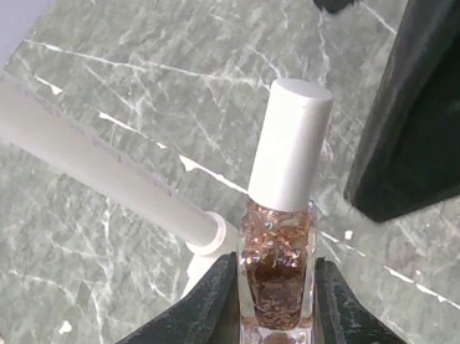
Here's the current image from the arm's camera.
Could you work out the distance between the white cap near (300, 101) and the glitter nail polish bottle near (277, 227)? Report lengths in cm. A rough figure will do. 3
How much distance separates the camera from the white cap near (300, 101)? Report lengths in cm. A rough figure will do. 12
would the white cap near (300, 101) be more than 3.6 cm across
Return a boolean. false
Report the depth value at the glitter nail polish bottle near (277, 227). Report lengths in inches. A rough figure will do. 5
